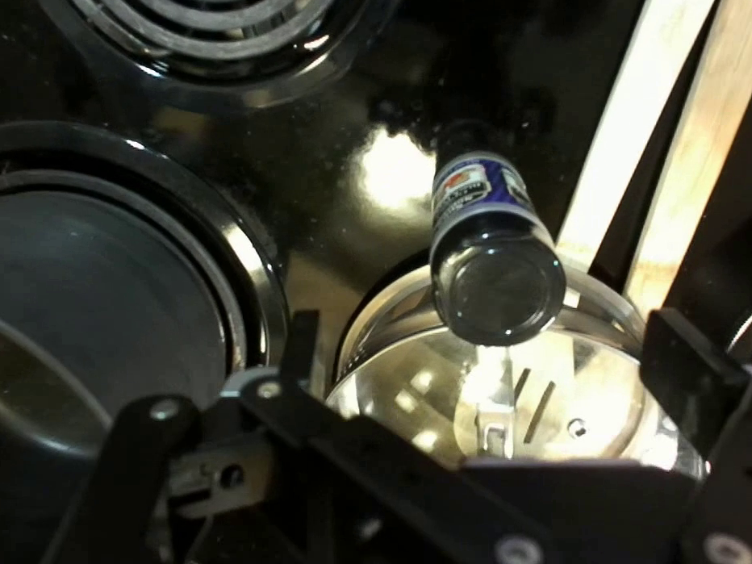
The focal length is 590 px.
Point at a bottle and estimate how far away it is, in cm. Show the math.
Location: (499, 276)
Edge pixels: (433, 235), (550, 235)
Size in the image = 550 - 433 = 117 px
True size ≈ 3.9 cm
Depth = focal length · true size / size in the image = 590 · 3.9 / 117 = 19.7 cm
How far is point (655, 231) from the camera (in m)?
0.284
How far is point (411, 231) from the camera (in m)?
0.309
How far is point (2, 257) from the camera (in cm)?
22.6
